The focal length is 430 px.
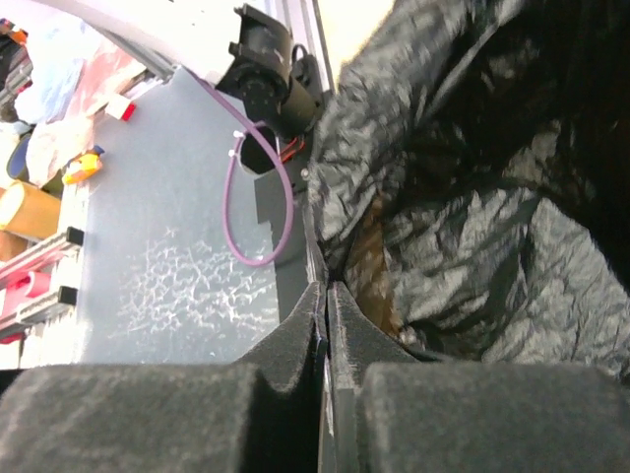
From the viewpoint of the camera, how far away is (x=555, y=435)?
0.098ft

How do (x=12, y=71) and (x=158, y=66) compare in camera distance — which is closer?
(x=158, y=66)

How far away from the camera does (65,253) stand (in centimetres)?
76.4

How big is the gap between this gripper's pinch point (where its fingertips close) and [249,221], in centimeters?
40.6

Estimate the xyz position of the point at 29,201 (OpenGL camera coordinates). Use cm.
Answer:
(-157.2, 19.2, -239.1)

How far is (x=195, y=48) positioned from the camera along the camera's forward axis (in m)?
0.41

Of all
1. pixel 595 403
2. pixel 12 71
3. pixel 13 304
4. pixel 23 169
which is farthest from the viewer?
pixel 23 169

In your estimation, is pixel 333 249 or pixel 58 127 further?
pixel 58 127

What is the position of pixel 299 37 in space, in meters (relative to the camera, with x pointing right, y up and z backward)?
(-0.022, 0.285, -0.618)

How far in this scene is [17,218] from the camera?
239.0 centimetres

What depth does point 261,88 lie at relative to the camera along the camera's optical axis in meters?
0.43

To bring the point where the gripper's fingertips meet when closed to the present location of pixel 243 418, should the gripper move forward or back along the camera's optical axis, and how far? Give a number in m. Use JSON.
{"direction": "back", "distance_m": 0.116}

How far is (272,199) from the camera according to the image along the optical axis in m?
0.54

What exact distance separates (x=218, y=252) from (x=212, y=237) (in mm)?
27

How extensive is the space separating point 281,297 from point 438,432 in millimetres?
454

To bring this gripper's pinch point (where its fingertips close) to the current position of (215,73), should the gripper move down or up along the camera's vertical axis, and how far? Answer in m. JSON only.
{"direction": "up", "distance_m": 0.178}

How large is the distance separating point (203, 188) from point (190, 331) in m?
0.20

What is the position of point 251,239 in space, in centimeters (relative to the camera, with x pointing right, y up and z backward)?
(-7.8, -0.4, -53.3)

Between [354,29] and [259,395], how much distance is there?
60.1 centimetres

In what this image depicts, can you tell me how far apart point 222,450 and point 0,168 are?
333.3cm

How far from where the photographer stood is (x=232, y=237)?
0.55 meters

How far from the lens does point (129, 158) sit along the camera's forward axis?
760mm

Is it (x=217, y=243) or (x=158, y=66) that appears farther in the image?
(x=158, y=66)

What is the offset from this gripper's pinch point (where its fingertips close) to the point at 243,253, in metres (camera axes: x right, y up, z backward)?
(-0.092, -0.004, -0.383)

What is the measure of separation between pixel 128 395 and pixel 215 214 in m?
0.57

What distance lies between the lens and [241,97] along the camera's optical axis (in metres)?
0.45

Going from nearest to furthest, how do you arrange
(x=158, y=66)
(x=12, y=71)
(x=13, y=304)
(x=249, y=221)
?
(x=249, y=221) → (x=158, y=66) → (x=13, y=304) → (x=12, y=71)
